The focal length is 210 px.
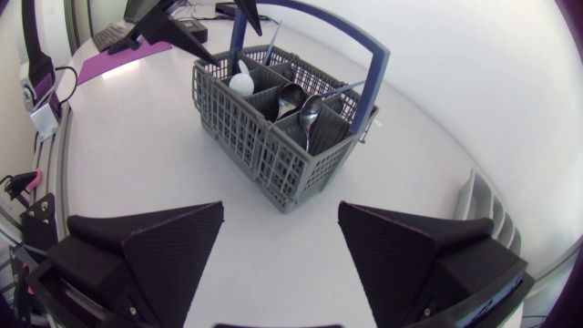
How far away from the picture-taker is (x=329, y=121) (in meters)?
0.228

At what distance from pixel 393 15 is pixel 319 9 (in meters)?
0.562

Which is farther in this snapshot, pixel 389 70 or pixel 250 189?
pixel 389 70

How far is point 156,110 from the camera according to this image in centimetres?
34.1

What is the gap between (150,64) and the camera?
457 millimetres

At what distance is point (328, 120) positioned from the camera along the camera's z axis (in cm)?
22.8

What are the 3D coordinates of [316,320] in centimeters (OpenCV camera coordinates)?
(3.7, 18.5, 17.3)

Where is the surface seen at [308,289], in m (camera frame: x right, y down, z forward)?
(0.029, 0.154, 0.199)

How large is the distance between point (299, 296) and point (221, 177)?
0.185 metres

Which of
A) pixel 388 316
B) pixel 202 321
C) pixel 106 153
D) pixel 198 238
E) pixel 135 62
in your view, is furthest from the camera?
pixel 135 62

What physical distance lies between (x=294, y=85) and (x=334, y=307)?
264 millimetres

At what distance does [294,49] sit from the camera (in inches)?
25.66

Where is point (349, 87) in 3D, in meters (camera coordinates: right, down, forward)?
(0.090, -0.091, 0.263)

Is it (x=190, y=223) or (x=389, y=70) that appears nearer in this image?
(x=190, y=223)

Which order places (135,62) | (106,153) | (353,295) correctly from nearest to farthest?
1. (353,295)
2. (106,153)
3. (135,62)

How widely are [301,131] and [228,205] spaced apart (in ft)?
0.427

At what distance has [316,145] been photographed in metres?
0.257

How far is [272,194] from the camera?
25.0cm

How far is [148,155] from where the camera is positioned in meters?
0.274

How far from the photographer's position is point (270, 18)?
35.35 inches

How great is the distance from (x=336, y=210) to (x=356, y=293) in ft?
0.396

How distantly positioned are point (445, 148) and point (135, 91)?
2.656ft

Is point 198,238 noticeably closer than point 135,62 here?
Yes
